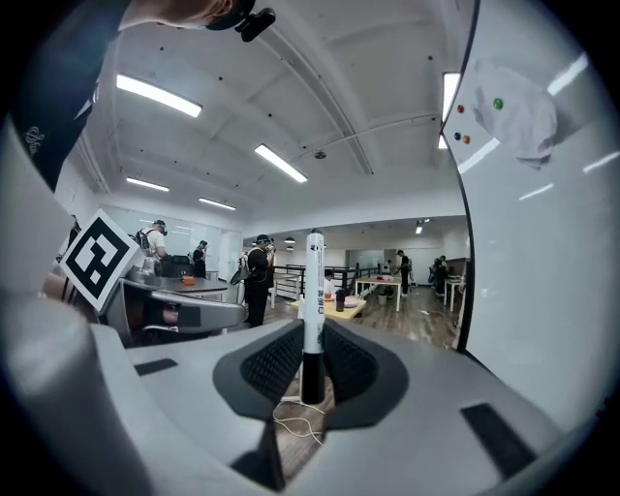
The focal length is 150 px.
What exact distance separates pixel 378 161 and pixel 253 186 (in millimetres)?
3787

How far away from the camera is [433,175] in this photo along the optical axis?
97.78 inches

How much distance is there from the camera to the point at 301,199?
4.304 meters

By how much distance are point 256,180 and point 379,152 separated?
136.89 inches

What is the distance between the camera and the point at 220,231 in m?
5.123

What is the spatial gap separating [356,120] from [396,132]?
2.563ft

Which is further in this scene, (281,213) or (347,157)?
(281,213)

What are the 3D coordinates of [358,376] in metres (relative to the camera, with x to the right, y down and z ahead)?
(0.024, 0.069, 0.062)

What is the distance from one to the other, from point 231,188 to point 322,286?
553.9cm

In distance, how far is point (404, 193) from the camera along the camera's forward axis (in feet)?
9.307

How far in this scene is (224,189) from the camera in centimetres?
448.7

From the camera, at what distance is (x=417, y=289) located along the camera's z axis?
186.43 inches

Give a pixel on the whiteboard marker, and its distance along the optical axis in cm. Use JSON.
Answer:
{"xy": [312, 292], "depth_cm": 12.1}

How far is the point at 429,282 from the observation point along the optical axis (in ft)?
14.580

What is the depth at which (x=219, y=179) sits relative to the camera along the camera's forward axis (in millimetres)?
3957

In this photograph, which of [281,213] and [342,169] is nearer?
[342,169]

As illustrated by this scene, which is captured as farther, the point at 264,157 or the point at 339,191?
the point at 339,191

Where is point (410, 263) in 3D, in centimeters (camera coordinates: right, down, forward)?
(339.2, 53.2, 460.7)
